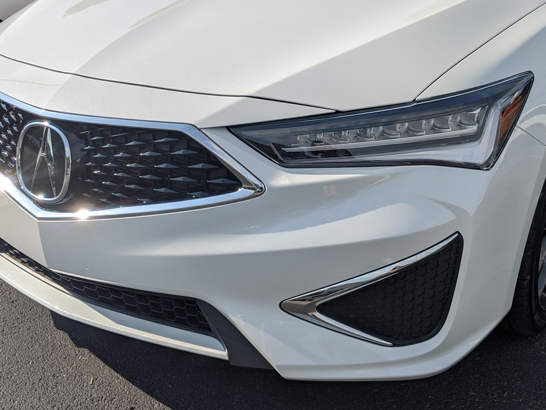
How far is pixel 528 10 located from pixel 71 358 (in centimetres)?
177

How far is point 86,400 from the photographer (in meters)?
2.37

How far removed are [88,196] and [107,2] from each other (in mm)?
879

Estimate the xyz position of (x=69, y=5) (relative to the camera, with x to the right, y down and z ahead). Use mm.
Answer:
(-688, -676, 2645)

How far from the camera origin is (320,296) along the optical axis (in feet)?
6.19

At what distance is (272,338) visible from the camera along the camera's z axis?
1.92 metres

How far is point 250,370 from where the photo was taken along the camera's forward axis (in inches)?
97.7

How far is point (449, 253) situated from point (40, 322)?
60.2 inches

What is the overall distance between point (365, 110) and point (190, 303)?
2.17 feet

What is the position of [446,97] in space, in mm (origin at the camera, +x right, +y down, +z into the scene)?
(427, -263, 1880)

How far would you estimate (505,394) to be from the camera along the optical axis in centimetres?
231

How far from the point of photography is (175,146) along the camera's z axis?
190 centimetres

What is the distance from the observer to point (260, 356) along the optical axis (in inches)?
76.8

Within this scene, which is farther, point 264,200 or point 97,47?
point 97,47

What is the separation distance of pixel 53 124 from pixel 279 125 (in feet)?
1.95

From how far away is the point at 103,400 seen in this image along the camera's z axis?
2.37m

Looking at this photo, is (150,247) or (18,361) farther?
(18,361)

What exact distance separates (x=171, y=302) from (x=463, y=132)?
0.86 m

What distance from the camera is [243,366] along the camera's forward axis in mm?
1964

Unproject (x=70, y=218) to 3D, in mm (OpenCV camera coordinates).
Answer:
(-509, 32, 2007)
